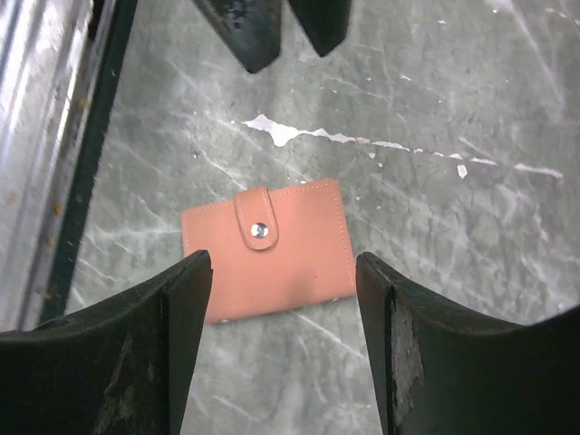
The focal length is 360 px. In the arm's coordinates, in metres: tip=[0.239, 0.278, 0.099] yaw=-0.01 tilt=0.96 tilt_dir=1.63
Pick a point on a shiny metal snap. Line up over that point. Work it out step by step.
Shiny metal snap: pixel (258, 230)
Where the gripper would land: (301, 251)
Error right in the image ≈ -0.027 m
Error up in the image ≈ 0.013 m
Image right, in the arm's axes = (cos(yaw), sin(yaw)) = (cos(-0.01), sin(-0.01)) = (1.000, -0.010)
Image up, in the arm's axes = (-sin(yaw), cos(yaw)) = (0.010, 1.000)
Move = error right × image right + error up × image up = -0.027 × (1.000, -0.010) + 0.013 × (0.010, 1.000) = (-0.027, 0.013) m
Goal = tip + move = (0.239, 0.278) + (-0.027, 0.013) = (0.212, 0.291) m
Distance to move = √((-0.027)² + 0.013²) = 0.030 m
Lined up before the move (within 0.02 m)? 0.030 ≥ 0.02, so no
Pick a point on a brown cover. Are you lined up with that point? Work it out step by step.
Brown cover: pixel (301, 266)
Where the gripper would land: (301, 251)
Error right in the image ≈ -0.001 m
Error up in the image ≈ -0.009 m
Image right, in the arm's axes = (cos(yaw), sin(yaw)) = (cos(-0.01), sin(-0.01)) = (1.000, -0.010)
Image up, in the arm's axes = (-sin(yaw), cos(yaw)) = (0.010, 1.000)
Move = error right × image right + error up × image up = -0.001 × (1.000, -0.010) + (-0.009) × (0.010, 1.000) = (-0.001, -0.009) m
Goal = tip + move = (0.239, 0.278) + (-0.001, -0.009) = (0.238, 0.269) m
Distance to move = √((-0.001)² + (-0.009)²) = 0.009 m
Lined up (within 0.02 m)? 0.009 < 0.02, so yes
